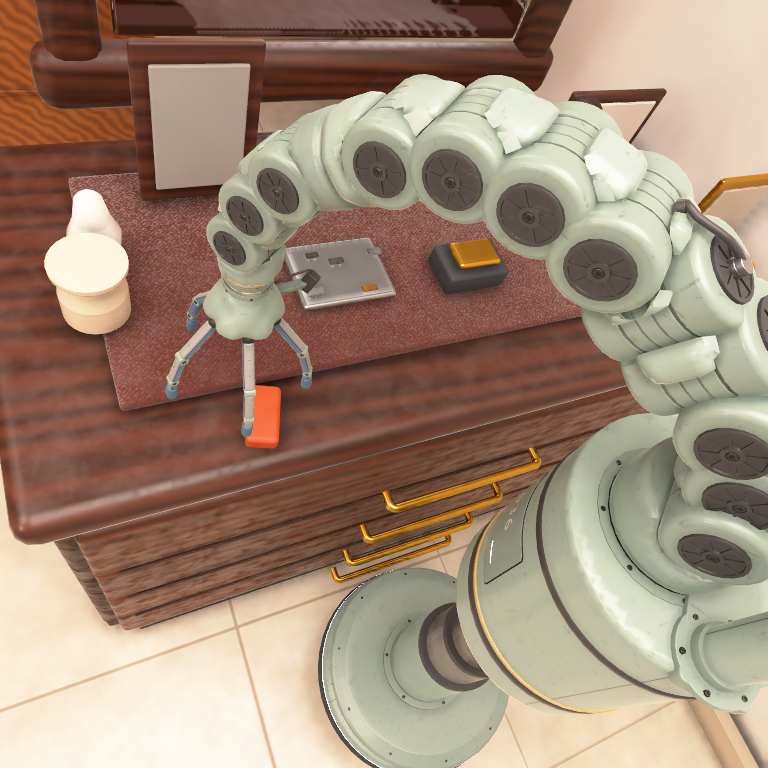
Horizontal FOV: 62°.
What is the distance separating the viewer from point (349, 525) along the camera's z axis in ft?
4.76

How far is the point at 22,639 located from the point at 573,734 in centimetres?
141.6

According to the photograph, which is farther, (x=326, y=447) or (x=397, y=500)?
(x=397, y=500)

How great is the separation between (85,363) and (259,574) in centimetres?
75.4

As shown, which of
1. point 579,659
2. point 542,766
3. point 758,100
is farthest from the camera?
point 542,766

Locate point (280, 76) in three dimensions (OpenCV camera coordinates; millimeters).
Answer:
(-218, -649, 1349)

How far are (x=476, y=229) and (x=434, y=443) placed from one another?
1.529 ft

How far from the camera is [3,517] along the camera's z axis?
5.358 ft

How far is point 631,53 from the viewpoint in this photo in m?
1.63

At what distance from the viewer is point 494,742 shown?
165.3 centimetres

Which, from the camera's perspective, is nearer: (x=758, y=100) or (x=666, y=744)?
(x=758, y=100)

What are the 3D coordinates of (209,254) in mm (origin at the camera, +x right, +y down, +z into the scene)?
(-306, -227, 1121)

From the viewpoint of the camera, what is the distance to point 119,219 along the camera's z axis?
1111 millimetres

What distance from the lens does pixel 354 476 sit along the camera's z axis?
114.5 cm

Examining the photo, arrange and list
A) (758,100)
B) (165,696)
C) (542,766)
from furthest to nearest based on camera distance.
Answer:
(542,766) > (165,696) > (758,100)

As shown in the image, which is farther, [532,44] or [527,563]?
[532,44]

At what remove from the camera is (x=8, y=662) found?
1481mm

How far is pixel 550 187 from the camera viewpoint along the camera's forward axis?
1.359 ft

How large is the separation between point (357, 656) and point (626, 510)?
0.98 m

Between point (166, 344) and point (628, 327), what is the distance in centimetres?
75.5

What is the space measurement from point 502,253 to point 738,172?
606 millimetres

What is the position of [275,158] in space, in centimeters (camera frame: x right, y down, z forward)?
(-9.0, -18.7, 53.0)

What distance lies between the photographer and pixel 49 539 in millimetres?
876
